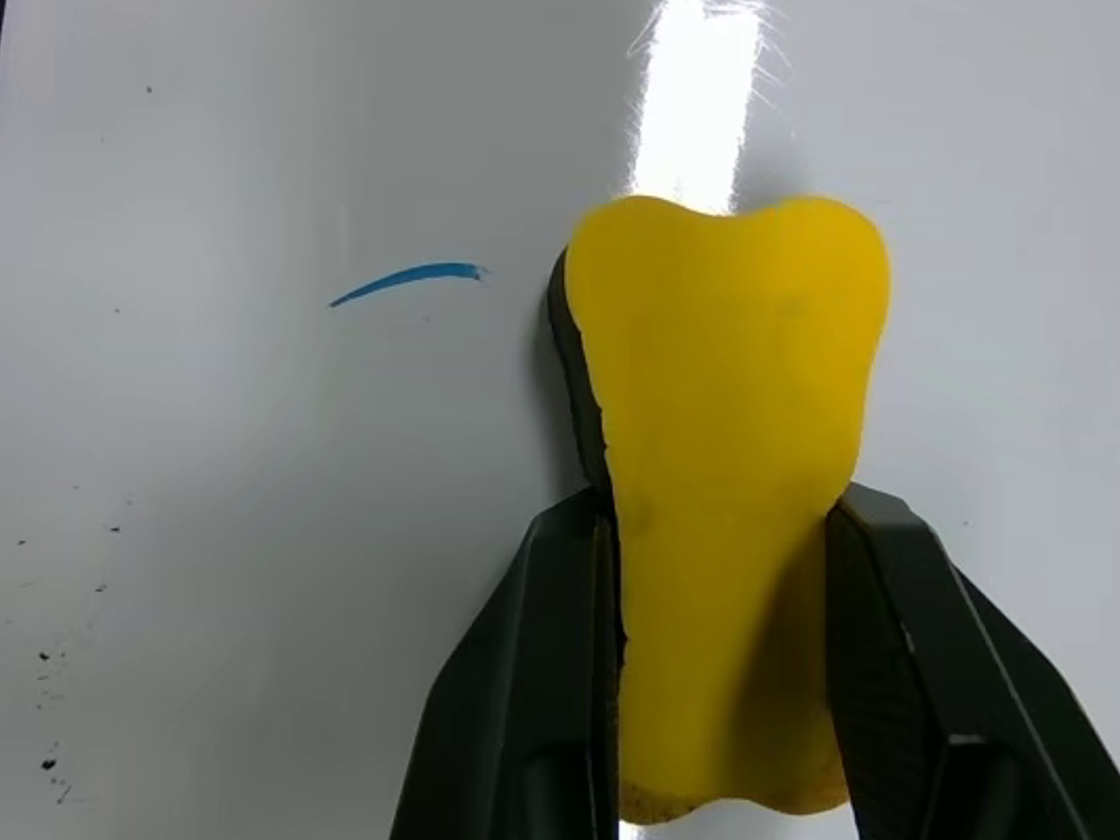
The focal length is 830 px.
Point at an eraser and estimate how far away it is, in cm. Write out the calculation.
Location: (723, 546)
Edge pixels: (717, 215), (717, 798)
Size in pixels = 798 - 215 = 583 px
Actual size: about 6.3 cm
Depth = focal length * actual size / size in pixels = 830 * 6.3 / 583 = 9.0 cm
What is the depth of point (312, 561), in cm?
10.3
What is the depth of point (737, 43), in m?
0.108
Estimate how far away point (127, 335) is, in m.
0.097
